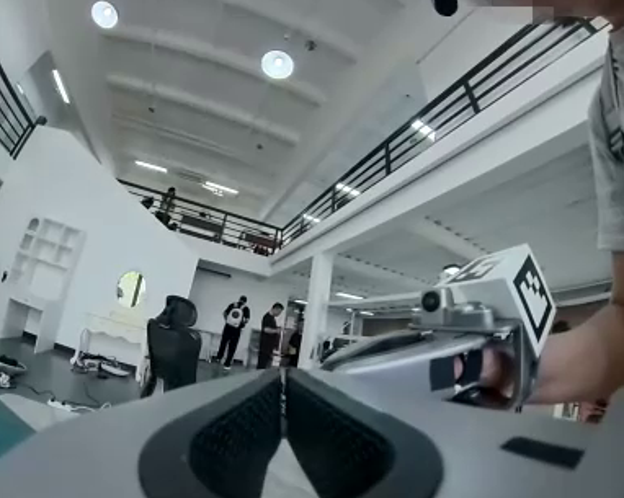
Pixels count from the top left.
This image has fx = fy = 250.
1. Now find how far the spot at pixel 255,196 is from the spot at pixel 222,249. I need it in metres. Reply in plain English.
I get 3.6 m.
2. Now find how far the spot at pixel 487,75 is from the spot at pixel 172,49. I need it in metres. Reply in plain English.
I get 5.6 m.
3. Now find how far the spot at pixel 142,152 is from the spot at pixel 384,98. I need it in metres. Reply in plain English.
I get 7.3 m.
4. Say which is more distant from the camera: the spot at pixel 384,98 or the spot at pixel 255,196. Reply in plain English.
The spot at pixel 255,196 is further.
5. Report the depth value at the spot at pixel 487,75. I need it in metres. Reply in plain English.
Depth: 1.9 m.
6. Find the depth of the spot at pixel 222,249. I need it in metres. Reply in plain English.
I'd estimate 5.5 m.
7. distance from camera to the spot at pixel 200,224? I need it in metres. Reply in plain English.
It's roughly 5.6 m from the lens.
